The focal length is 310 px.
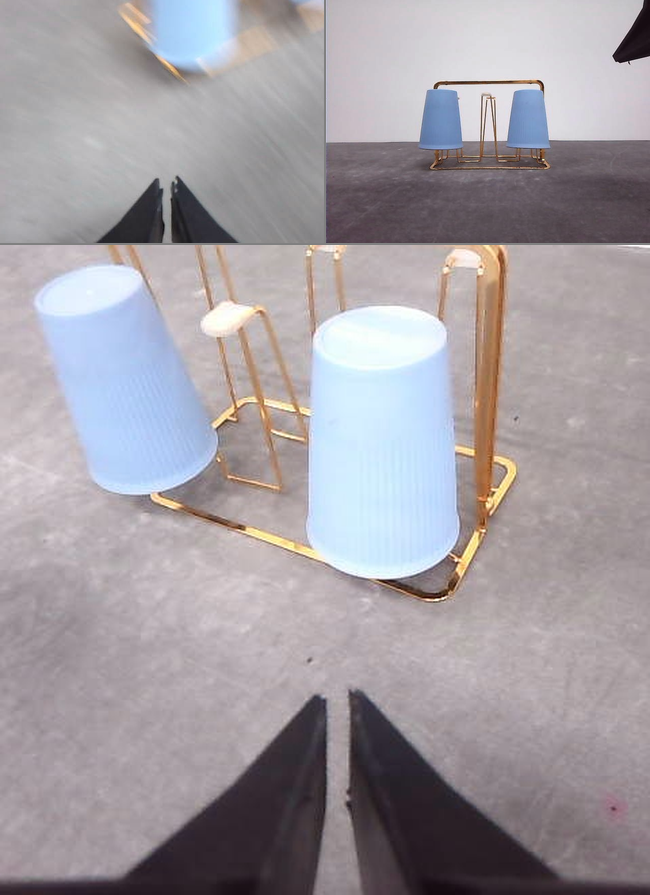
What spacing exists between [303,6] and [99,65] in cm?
27.4

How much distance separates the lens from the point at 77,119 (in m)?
0.32

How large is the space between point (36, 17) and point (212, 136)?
0.31m

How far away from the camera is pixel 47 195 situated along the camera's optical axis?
0.889ft

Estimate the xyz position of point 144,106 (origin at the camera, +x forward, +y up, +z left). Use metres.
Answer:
(0.323, 0.016, 0.018)

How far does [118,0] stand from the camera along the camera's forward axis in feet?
1.45

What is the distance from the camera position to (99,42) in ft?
1.28

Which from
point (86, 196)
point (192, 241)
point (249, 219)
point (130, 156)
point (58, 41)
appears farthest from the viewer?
point (58, 41)

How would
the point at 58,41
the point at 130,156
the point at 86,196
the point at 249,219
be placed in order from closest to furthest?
the point at 249,219
the point at 86,196
the point at 130,156
the point at 58,41

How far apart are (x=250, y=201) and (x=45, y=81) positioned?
25.4cm

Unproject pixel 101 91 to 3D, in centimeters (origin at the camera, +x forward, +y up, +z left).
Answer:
(34.0, 3.4, 6.6)

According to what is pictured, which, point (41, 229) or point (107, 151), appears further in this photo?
point (107, 151)

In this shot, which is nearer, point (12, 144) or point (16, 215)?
point (16, 215)

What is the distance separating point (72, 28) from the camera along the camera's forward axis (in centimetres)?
41.1

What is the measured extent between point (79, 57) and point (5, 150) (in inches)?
5.42

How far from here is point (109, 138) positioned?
30.2 centimetres

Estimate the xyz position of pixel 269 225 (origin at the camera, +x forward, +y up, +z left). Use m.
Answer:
(0.242, -0.081, -0.084)

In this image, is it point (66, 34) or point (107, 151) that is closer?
point (107, 151)

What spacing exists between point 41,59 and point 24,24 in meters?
0.08

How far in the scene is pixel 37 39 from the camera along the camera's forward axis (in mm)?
402

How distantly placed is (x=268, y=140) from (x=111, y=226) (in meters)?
0.16

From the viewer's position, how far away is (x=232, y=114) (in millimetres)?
309

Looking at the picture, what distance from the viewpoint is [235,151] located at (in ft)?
0.93
